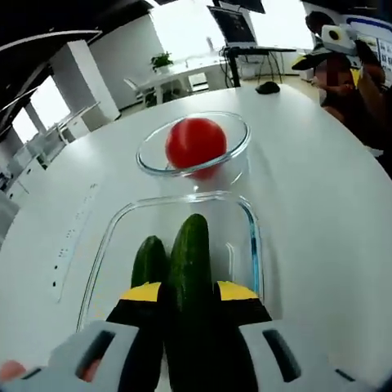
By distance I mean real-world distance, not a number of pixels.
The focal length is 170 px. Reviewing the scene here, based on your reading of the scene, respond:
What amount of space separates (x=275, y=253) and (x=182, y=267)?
0.107m

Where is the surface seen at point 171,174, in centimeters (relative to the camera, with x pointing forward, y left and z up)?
(18.0, 2.5, 2.3)

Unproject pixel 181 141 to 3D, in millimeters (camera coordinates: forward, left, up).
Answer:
(173, 15, 57)

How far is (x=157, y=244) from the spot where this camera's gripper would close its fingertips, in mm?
42

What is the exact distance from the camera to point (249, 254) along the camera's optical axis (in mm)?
166

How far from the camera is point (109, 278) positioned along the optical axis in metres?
0.183

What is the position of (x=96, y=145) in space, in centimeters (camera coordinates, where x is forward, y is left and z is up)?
(54.3, 36.3, 18.7)

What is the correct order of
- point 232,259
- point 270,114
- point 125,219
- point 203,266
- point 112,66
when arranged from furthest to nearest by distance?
point 112,66 > point 270,114 > point 125,219 > point 232,259 > point 203,266

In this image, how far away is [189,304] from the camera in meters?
0.083

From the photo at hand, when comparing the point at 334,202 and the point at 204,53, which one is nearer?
the point at 334,202

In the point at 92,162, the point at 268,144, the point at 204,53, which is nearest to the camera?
the point at 268,144

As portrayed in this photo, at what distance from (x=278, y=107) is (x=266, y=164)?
254mm

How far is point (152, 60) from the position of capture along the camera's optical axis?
193.2 centimetres

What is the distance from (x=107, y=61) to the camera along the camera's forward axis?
3.051m

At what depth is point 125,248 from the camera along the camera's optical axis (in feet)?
0.688

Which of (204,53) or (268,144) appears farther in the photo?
(204,53)

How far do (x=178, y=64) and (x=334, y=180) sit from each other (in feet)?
9.478

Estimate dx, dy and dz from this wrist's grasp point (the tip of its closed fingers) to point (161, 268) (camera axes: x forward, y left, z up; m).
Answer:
(0.013, 0.021, -0.009)

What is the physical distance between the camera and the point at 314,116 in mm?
315

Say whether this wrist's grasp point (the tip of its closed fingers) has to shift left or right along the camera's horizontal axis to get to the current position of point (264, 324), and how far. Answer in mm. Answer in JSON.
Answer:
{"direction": "right", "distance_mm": 38}

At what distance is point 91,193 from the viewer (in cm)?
32.6

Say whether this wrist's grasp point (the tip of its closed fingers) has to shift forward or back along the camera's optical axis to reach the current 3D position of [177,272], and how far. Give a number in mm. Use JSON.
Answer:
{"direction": "back", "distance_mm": 20}

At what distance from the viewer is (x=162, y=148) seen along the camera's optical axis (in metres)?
0.286

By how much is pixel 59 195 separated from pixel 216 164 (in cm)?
46.3

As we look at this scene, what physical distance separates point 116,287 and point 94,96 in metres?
4.011

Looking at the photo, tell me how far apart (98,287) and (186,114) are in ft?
1.555

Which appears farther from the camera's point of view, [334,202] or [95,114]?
[95,114]
